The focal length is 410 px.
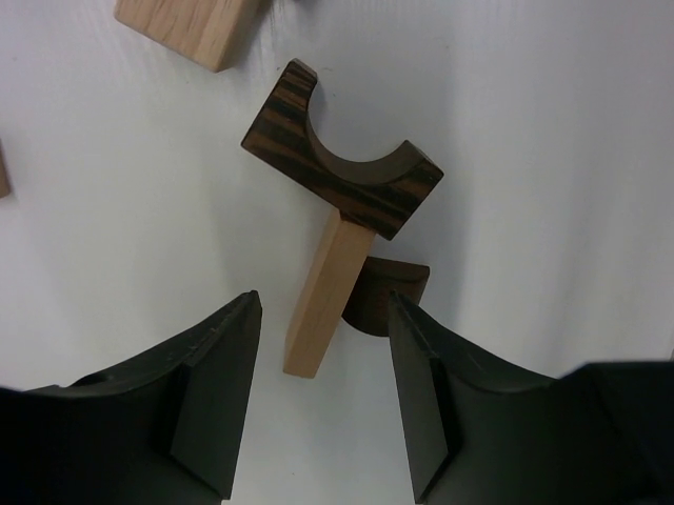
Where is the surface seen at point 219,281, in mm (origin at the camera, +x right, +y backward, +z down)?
(-53, -180, 12)

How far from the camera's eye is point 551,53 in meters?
0.145

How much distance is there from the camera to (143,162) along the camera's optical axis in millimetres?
155

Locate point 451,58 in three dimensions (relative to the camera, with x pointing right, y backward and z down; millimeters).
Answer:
(39, -144, -68)

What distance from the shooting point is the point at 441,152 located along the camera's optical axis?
0.159m

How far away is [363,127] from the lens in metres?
0.153

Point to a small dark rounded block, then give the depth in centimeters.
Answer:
[371, 299], 17.2 centimeters

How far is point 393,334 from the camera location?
14.5 cm

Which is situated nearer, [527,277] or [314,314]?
[314,314]

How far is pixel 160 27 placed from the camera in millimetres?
111

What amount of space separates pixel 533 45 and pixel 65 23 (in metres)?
0.158

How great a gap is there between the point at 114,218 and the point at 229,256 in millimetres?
47

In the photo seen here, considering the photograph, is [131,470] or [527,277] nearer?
[131,470]

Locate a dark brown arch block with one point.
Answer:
(342, 158)

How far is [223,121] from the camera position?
0.150 m

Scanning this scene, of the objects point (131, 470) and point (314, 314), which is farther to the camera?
point (314, 314)

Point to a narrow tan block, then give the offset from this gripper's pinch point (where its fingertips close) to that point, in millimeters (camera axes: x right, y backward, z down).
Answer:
(328, 300), offset (2, -11, 0)

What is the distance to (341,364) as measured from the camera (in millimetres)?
205

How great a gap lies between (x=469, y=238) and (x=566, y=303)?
6.3cm

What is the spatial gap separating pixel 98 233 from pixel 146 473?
0.416ft
